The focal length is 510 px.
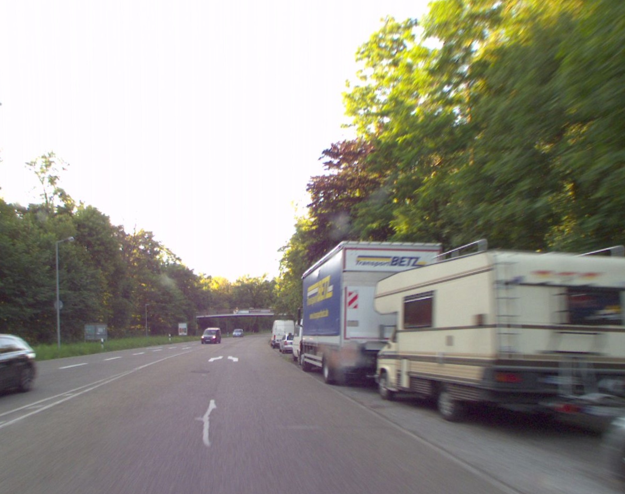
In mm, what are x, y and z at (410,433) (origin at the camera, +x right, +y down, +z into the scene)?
(1386, 2694, 7521)

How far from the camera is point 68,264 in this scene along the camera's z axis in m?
45.0

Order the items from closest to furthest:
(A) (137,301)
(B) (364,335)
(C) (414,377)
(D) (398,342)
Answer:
(C) (414,377) < (D) (398,342) < (B) (364,335) < (A) (137,301)

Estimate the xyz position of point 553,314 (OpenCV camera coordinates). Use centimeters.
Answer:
(334, 102, 800)

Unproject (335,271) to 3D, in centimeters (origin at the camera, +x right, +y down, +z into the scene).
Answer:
(54, 73, 1482)

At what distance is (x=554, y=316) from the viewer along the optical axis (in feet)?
26.1

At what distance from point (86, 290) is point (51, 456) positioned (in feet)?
147

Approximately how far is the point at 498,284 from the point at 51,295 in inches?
1409

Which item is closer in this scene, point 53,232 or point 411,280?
point 411,280

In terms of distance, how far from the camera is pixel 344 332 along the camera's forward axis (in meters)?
13.6

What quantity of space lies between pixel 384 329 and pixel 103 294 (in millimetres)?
51111

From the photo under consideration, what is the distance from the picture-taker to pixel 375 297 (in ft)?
41.1

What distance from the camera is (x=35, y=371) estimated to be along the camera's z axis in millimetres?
12052

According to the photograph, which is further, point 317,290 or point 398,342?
point 317,290

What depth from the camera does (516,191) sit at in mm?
15102

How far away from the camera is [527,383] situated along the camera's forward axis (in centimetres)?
777

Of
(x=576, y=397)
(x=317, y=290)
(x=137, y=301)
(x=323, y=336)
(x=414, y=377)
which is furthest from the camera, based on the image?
(x=137, y=301)

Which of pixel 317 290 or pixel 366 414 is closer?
pixel 366 414

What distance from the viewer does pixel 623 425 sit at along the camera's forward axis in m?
5.33

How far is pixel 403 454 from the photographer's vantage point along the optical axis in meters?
6.22

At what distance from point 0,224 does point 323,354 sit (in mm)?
29449

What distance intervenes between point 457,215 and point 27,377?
14289 millimetres

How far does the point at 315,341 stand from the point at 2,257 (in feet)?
86.7
